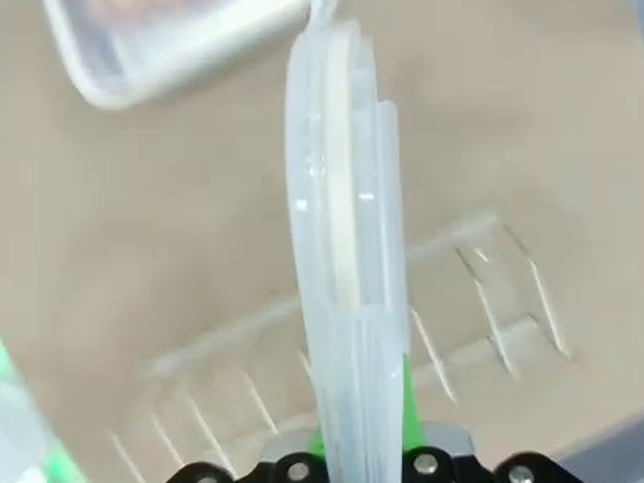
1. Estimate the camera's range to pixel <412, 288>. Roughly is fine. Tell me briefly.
Depth: 16 in.
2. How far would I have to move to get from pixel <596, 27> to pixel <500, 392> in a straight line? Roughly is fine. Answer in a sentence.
The distance is about 11 in.
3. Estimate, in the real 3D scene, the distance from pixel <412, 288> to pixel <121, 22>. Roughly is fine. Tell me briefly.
About 12 in, straight-line.
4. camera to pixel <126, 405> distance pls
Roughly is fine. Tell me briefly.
Estimated at 19 in.
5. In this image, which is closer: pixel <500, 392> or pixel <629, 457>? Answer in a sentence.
I'd say pixel <500, 392>.
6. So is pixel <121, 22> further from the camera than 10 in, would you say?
Yep
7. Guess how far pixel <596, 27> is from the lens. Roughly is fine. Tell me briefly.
Approximately 14 in.
